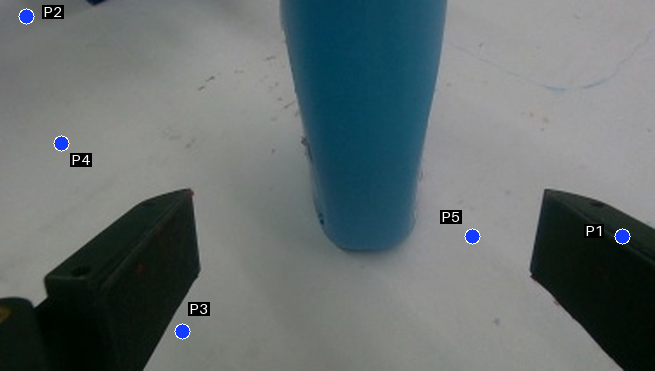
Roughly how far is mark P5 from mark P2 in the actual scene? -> 53.9 cm or so.
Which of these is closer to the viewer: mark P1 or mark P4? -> It looks like mark P1 is nearer.
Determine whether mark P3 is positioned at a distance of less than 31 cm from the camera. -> yes
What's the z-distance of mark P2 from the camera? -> Estimated at 43.9 cm.
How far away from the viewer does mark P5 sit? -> It's 22.5 cm away.
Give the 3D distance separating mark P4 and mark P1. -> approx 36.9 cm
